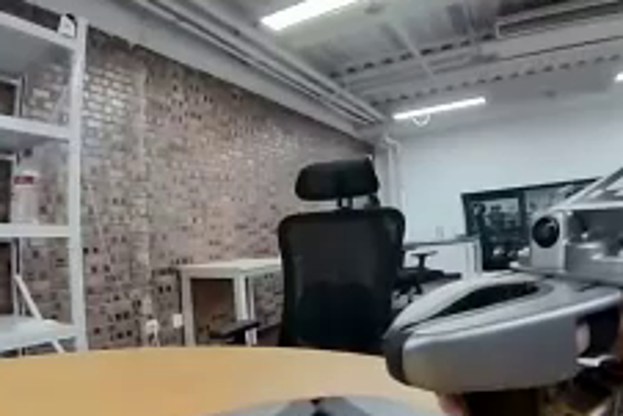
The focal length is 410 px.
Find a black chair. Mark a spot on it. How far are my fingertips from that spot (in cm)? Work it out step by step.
Where the fingertips would meet: pixel (339, 377), depth ≈ 11.0 cm
Black chair: pixel (343, 279), depth ≈ 151.8 cm
Forward = object depth − fingertip depth = 151.8 − 11.0 = 140.8 cm
Right of the fingertips ≈ 11.1 cm
Down from the fingertips ≈ 29.1 cm
Straight-line distance = √(forward² + right² + down²) = √(140.8² + 11.1² + 29.1²) = 144.2 cm
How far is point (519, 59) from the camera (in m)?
4.531
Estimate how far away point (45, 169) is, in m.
2.148
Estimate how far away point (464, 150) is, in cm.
516.8
